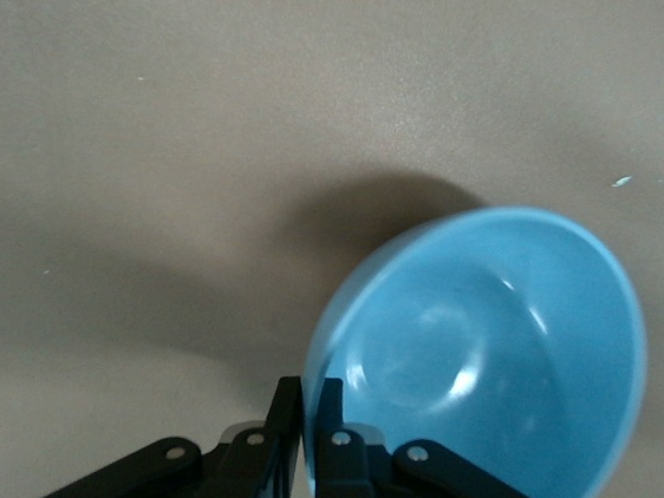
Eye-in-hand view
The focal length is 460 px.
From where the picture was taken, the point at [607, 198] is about 19.8 cm away.
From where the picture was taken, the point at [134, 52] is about 14.7 cm away.
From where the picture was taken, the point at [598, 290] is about 17.4 cm away.
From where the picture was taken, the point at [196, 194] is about 16.6 cm away.
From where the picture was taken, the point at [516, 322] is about 19.1 cm away.
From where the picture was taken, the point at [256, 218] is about 17.3 cm away.
